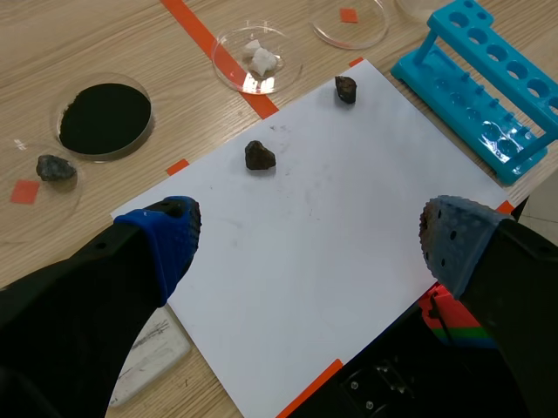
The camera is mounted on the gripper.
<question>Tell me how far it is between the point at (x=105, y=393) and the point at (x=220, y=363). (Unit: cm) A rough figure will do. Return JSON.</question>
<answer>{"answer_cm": 18}</answer>
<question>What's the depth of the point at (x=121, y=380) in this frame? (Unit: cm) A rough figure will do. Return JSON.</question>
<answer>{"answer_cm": 23}</answer>
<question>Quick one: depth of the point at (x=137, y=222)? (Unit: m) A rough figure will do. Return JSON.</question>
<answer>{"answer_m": 0.09}</answer>
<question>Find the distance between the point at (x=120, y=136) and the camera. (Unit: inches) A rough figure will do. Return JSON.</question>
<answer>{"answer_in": 12}</answer>
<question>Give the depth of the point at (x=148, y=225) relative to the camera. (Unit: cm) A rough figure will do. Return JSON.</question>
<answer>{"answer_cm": 9}</answer>
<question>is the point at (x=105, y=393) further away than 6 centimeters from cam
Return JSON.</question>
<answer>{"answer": true}</answer>
